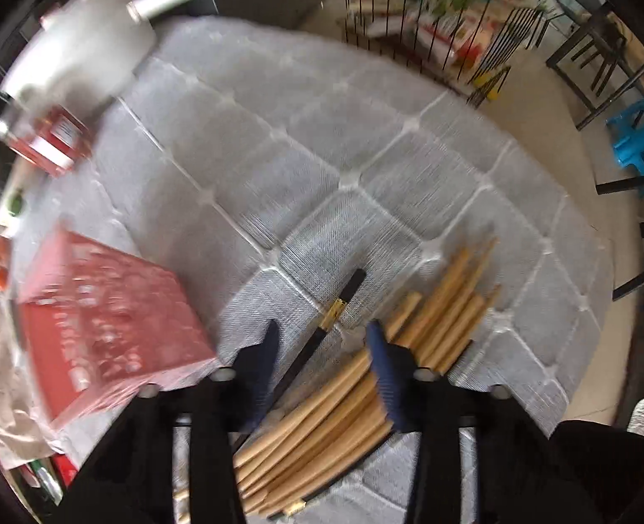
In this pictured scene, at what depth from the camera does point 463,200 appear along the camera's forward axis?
5.87 inches

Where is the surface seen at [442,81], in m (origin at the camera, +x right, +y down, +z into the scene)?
(0.191, -0.290, 0.305)

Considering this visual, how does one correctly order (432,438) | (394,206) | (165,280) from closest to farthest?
(432,438) → (165,280) → (394,206)

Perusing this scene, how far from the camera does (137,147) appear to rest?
0.587ft

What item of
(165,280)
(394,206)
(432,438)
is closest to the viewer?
(432,438)

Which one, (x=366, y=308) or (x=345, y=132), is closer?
(x=366, y=308)

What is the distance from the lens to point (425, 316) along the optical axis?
5.37 inches

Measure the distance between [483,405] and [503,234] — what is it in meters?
0.125

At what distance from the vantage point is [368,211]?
153 mm

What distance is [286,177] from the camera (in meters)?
0.162

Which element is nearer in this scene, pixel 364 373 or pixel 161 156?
pixel 364 373

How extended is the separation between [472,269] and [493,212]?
46 mm

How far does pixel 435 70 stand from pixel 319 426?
0.474m

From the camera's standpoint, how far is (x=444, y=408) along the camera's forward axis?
0.061 m

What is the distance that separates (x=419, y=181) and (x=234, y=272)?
5.17 inches

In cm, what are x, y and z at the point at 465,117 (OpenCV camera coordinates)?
(11.7, -11.8, 16.2)

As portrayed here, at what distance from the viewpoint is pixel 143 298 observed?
0.330 ft

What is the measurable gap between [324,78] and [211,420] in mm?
234

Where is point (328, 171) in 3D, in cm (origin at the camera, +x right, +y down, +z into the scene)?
(0.4, -5.9, 16.0)

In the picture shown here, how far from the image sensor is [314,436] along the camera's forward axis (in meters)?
0.127

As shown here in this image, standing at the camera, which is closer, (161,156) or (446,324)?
(446,324)

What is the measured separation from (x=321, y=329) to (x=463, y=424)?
0.311 feet

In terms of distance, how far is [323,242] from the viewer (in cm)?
15.2
